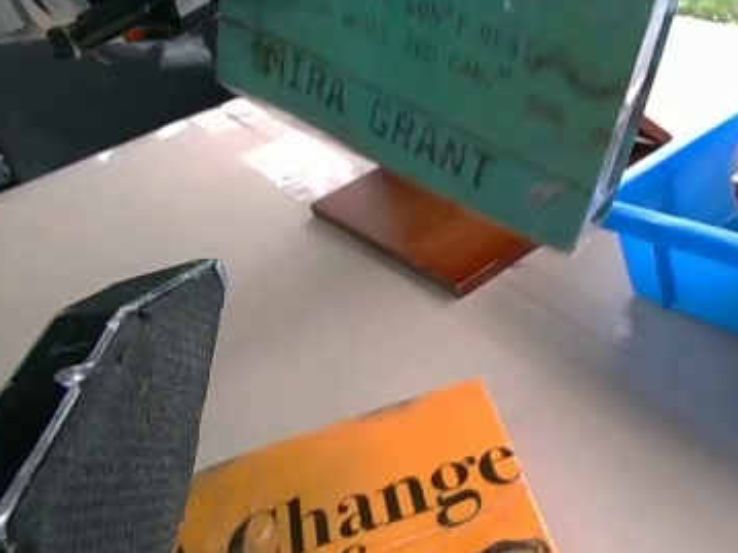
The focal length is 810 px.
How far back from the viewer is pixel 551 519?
0.329 m

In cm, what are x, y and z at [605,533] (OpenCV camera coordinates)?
(9.2, 9.9, 31.7)

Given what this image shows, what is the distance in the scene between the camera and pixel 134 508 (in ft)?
0.258

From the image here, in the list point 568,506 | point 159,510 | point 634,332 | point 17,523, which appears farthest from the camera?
point 634,332

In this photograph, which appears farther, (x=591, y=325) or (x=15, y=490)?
(x=591, y=325)

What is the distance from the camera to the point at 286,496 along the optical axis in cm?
34.4

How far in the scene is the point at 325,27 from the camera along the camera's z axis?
0.325 m

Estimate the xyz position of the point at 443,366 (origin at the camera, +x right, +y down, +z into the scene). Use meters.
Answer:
(0.039, 0.046, 0.424)

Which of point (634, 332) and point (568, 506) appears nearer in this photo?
point (568, 506)

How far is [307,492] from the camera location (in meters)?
0.342

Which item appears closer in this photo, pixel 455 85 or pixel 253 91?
pixel 455 85

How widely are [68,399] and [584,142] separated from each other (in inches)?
9.19

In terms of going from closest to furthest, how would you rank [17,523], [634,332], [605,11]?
[17,523] < [605,11] < [634,332]

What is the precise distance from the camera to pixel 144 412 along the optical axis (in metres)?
0.082

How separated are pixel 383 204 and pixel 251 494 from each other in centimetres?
26.1

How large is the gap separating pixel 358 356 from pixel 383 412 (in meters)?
0.086

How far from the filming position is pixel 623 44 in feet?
0.817

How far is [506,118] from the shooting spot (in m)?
0.289

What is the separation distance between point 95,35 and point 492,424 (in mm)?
223

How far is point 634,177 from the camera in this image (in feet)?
1.299

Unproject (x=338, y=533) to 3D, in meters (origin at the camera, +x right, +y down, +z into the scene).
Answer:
(-0.011, 0.097, 0.320)

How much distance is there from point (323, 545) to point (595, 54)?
8.06 inches

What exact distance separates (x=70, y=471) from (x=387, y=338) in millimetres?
390
